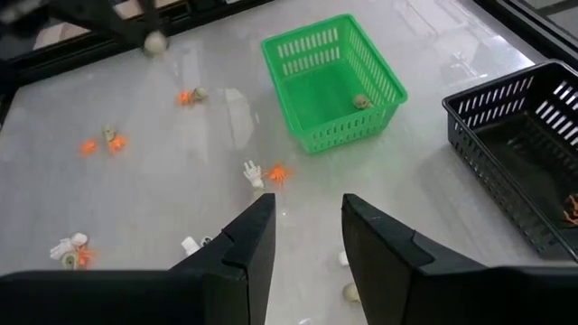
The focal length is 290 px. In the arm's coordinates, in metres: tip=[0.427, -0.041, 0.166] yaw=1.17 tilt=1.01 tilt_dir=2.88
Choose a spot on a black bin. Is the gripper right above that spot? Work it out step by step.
Black bin: at (512, 116)
Spot straight below the gripper: (342, 300)
Offset right in the picture: about 0.187 m
Offset up in the picture: about 0.159 m
Picture right, in the arm's axes = (cos(yaw), sin(yaw)) = (cos(1.17), sin(1.17)) = (0.390, 0.921)
Picture up, in the arm's axes = (-sin(yaw), cos(yaw)) = (-0.921, 0.390)
Move = offset right * picture right + offset up * picture up = 0.187 * (0.390, 0.921) + 0.159 * (-0.921, 0.390) = (-0.074, 0.234) m
Goal = tip + move = (0.427, -0.041) + (-0.074, 0.234) = (0.353, 0.193) m
Distance to move = sqrt((-0.074)^2 + 0.234^2) = 0.245 m
Lined up (within 0.02 m)? 0.245 >= 0.02, so no
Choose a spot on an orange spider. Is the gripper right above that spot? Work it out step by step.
Orange spider: at (277, 174)
Spot straight below the gripper: (342, 300)
Offset right in the picture: about -0.054 m
Offset up in the picture: about 0.123 m
Picture right, in the arm's axes = (cos(yaw), sin(yaw)) = (cos(1.17), sin(1.17)) = (0.390, 0.921)
Picture up, in the arm's axes = (-sin(yaw), cos(yaw)) = (-0.921, 0.390)
Move = offset right * picture right + offset up * picture up = -0.054 * (0.390, 0.921) + 0.123 * (-0.921, 0.390) = (-0.134, -0.002) m
Goal = tip + move = (0.427, -0.041) + (-0.134, -0.002) = (0.293, -0.043) m
Distance to move = sqrt((-0.134)^2 + (-0.002)^2) = 0.134 m
Lined up (within 0.02 m)? 0.134 >= 0.02, so no
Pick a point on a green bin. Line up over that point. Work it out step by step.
Green bin: at (328, 66)
Spot straight below the gripper: (342, 300)
Offset right in the picture: about 0.012 m (as if seen from straight overhead; perspective puts the point's pixel left of the landing spot)
Offset up in the picture: about 0.274 m
Picture right, in the arm's axes = (cos(yaw), sin(yaw)) = (cos(1.17), sin(1.17)) = (0.390, 0.921)
Picture up, in the arm's axes = (-sin(yaw), cos(yaw)) = (-0.921, 0.390)
Move = offset right * picture right + offset up * picture up = 0.012 * (0.390, 0.921) + 0.274 * (-0.921, 0.390) = (-0.248, 0.118) m
Goal = tip + move = (0.427, -0.041) + (-0.248, 0.118) = (0.179, 0.077) m
Distance to move = sqrt((-0.248)^2 + 0.118^2) = 0.275 m
Lined up to begin with (within 0.02 m)? 0.275 >= 0.02, so no
